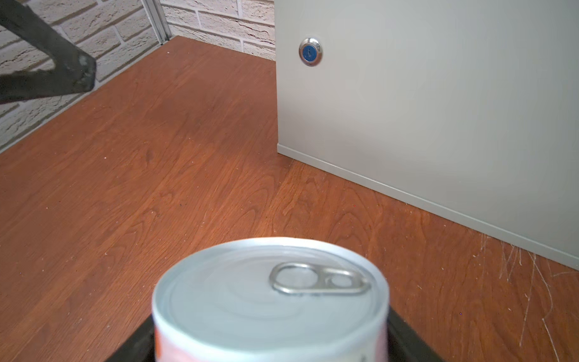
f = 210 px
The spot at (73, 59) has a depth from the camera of 0.09 meters.
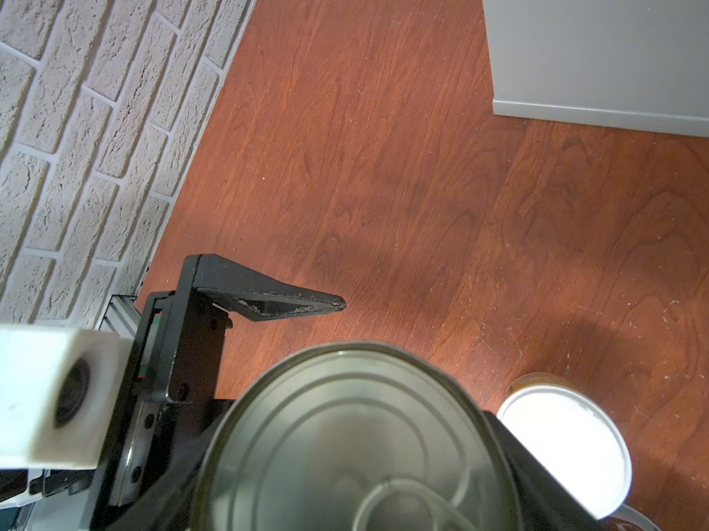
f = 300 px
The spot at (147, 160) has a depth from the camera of 0.56 meters.
